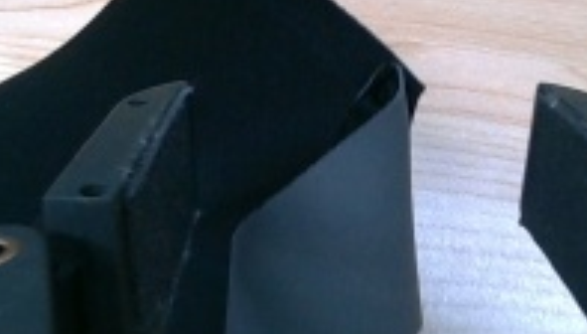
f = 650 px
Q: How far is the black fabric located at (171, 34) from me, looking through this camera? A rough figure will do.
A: 212 mm.
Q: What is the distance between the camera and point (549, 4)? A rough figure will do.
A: 199 mm.
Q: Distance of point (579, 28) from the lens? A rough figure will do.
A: 193 mm.
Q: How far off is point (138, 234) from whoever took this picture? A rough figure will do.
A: 76 mm.
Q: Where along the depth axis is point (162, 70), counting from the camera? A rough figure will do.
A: 206 mm.
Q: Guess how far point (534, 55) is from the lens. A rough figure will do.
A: 191 mm.
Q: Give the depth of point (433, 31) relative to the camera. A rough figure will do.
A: 201 mm.
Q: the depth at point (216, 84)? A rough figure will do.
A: 201 mm.
